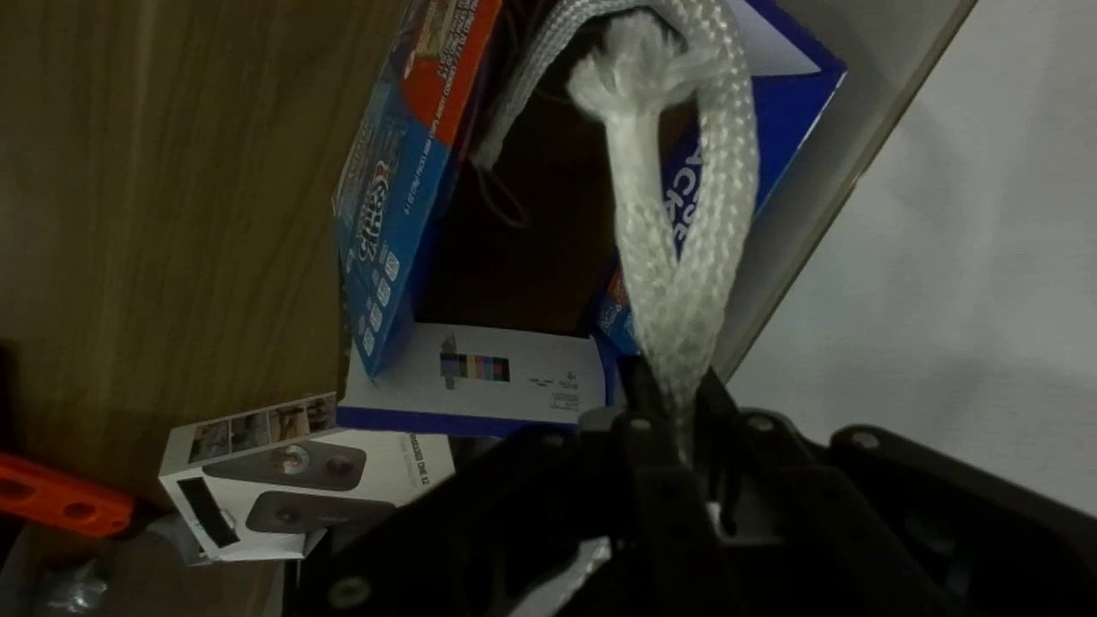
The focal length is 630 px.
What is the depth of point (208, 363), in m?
0.536
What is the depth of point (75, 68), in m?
0.396
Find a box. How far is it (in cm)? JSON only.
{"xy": [272, 474], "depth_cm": 54.5}
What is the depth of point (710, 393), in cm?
14.5
